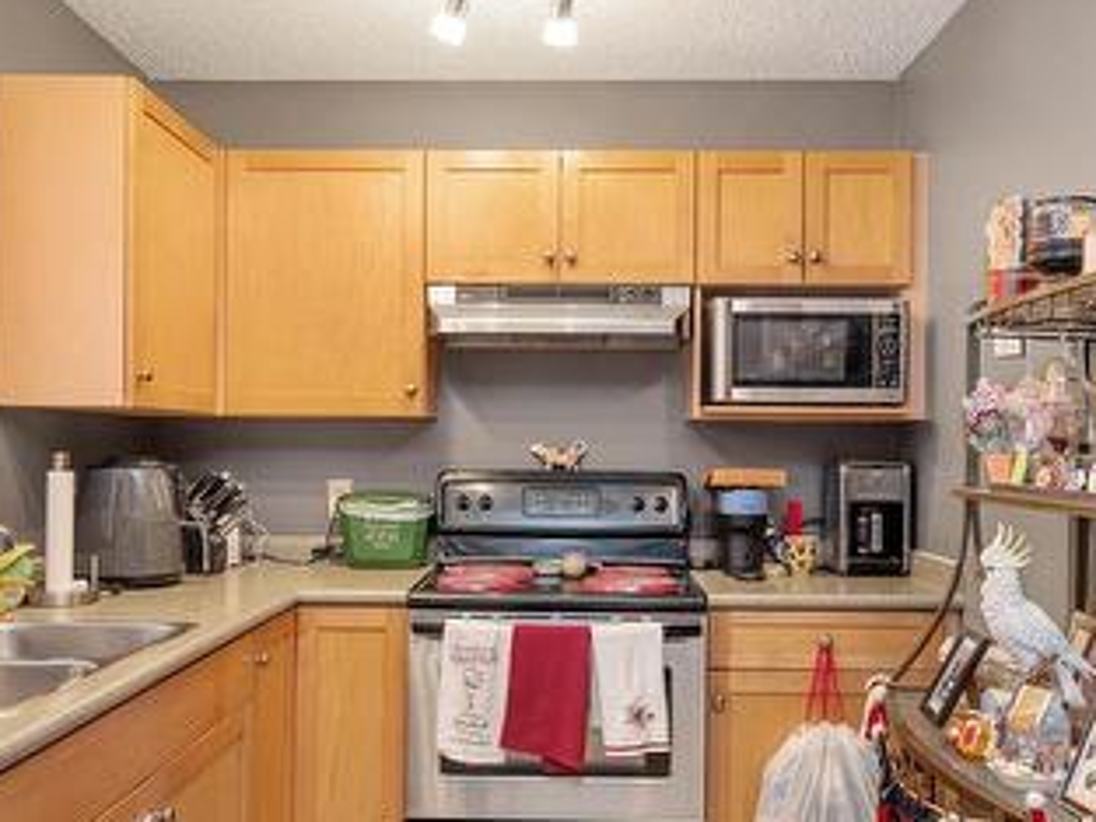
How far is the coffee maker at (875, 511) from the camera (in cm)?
298.2
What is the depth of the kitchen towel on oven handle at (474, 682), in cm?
255.3
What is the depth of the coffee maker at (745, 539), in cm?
299.0
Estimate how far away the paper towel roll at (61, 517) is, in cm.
246.7
